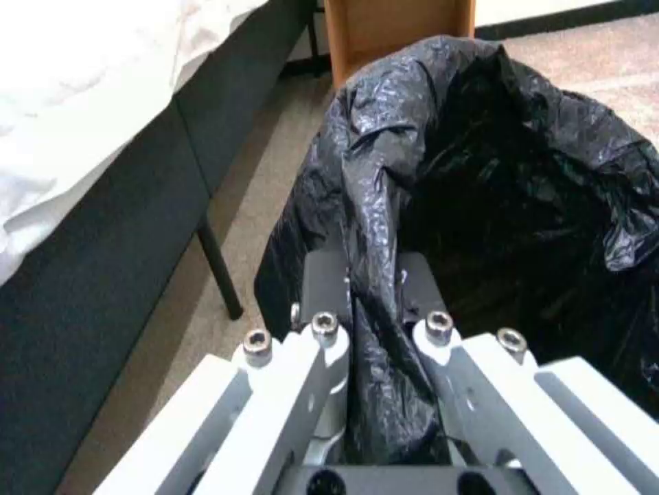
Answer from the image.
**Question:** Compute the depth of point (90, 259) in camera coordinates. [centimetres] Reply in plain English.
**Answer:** The picture puts point (90, 259) at a depth of 30.0 centimeters.

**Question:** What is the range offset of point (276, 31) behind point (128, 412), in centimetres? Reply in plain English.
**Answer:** Along the optical axis, point (276, 31) is offset behind point (128, 412) by 29.0 centimeters.

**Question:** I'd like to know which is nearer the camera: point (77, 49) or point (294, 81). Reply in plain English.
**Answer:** Looking at point (77, 49) and point (294, 81), the camera sits closer to point (77, 49).

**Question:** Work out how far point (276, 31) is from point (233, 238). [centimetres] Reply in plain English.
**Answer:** From point (276, 31) to point (233, 238) it is 38.6 centimeters.

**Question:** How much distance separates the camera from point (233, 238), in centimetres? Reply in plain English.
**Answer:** From where the picture was taken, point (233, 238) is about 77.4 centimeters away.

